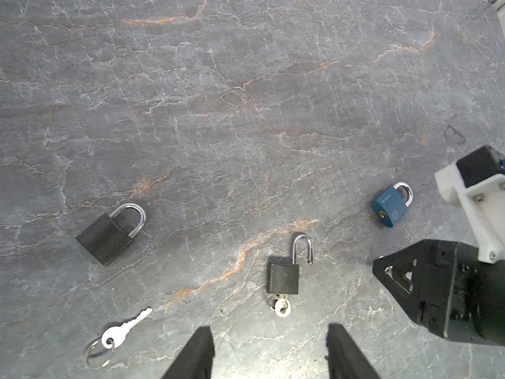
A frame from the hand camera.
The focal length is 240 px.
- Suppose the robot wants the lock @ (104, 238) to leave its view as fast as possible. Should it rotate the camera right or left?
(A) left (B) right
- B
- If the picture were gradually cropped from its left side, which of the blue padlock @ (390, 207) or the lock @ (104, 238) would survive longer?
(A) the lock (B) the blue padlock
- B
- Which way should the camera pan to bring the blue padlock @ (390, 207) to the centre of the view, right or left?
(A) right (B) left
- A
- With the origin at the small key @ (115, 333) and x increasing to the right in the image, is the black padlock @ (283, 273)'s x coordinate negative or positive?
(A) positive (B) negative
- A
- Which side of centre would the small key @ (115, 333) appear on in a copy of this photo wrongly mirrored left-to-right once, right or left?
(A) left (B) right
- B
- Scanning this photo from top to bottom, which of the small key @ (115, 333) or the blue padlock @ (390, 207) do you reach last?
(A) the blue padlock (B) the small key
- B
